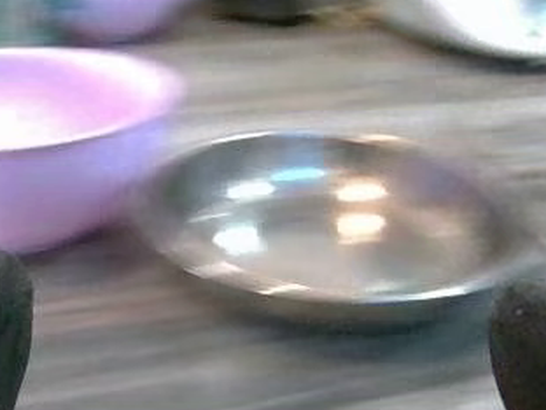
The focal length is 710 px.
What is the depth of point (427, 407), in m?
0.233
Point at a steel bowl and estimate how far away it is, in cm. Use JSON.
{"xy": [314, 228], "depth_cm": 32.4}
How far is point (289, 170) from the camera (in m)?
0.348
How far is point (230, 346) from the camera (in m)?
0.256
